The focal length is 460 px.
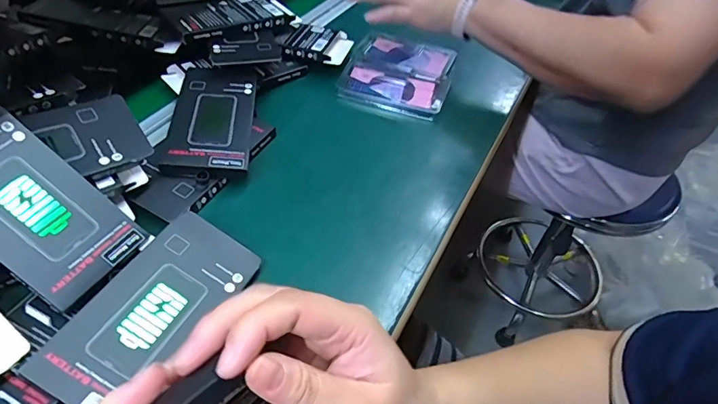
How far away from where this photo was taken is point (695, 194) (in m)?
1.16

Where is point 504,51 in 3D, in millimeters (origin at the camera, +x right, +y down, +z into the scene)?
(171, -177, 535)

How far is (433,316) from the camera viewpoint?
1268mm

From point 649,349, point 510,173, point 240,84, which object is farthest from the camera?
point 510,173

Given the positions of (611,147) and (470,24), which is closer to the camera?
(470,24)

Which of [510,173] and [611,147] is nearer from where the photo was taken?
[611,147]

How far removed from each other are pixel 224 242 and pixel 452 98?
37.6 centimetres

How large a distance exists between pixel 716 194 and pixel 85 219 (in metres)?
1.37

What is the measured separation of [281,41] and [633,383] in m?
0.49

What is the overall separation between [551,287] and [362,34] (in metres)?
0.83

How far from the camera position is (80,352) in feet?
0.95

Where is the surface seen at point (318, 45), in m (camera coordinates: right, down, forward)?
(-0.050, -0.193, 0.562)

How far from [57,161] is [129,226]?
70 millimetres

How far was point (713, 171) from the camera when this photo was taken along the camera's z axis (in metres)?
1.19

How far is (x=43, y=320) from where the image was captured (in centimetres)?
31.7

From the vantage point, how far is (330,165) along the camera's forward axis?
1.537ft

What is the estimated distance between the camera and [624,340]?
0.34 m

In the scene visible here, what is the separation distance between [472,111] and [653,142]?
0.30 meters

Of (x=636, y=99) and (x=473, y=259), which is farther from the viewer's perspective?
(x=473, y=259)

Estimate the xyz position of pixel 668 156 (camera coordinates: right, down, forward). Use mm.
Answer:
(479, -71, 706)

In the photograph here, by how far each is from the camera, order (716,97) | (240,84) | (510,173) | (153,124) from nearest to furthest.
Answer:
(153,124)
(240,84)
(716,97)
(510,173)

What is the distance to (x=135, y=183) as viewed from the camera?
1.251 feet

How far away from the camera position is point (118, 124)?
388mm
